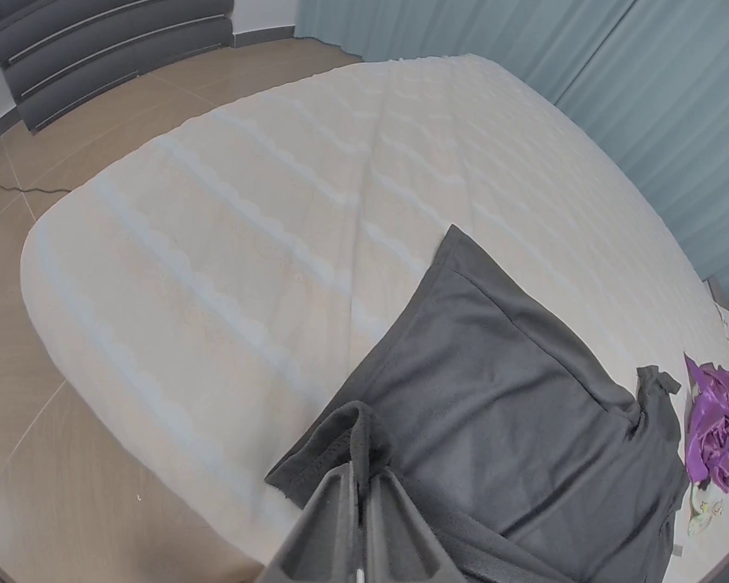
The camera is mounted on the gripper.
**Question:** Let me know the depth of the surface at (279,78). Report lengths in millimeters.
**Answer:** I'd say 1234 millimeters.

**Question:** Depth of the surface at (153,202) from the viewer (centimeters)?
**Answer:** Somewhere near 21 centimeters.

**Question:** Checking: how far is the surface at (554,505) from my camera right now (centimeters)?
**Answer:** About 17 centimeters from the camera.

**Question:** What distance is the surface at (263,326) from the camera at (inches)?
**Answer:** About 7 inches.

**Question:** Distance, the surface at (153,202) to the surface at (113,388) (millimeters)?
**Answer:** roughly 157 millimeters

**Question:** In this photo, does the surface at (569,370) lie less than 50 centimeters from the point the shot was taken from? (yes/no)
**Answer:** Yes

